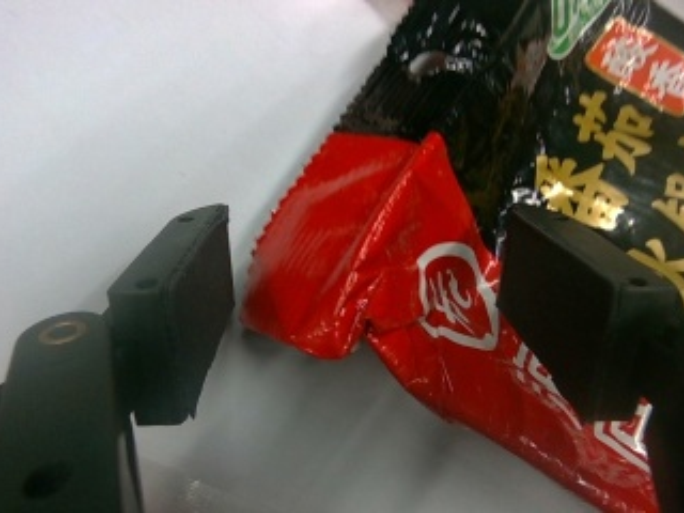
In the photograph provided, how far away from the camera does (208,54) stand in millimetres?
130

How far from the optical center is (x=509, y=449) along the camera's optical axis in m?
0.086

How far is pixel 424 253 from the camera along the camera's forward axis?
94mm

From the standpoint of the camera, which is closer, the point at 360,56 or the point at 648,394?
the point at 648,394

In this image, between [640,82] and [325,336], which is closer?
[325,336]

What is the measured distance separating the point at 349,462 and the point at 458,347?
0.118ft

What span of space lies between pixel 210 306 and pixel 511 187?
0.254 feet

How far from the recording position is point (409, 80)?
4.46 inches

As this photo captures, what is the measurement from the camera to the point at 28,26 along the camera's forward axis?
0.122 m

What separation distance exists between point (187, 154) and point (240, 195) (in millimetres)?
18

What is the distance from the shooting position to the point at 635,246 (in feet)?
0.387

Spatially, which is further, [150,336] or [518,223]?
[518,223]

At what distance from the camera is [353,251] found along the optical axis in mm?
84

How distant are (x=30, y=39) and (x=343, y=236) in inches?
4.09

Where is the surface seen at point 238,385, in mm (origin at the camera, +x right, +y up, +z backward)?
(-23, -29, -102)

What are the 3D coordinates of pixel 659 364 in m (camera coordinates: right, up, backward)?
(0.042, -0.014, -0.061)

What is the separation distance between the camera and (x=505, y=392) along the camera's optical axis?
0.296 ft

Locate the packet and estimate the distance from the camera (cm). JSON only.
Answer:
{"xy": [398, 257], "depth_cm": 8.9}
